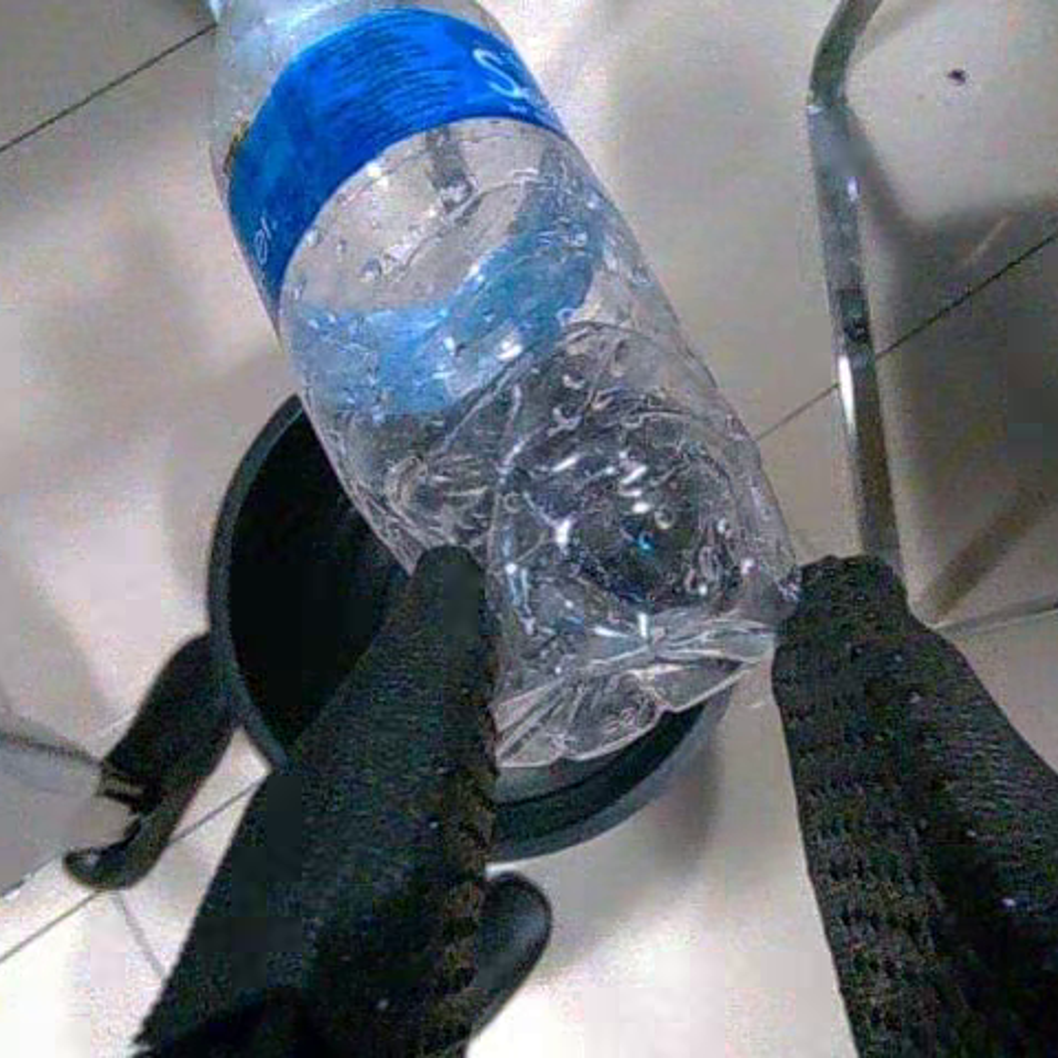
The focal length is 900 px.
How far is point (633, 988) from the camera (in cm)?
58.5
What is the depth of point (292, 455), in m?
0.42
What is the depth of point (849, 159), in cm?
68.0
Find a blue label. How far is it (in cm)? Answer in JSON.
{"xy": [400, 76], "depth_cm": 13.8}
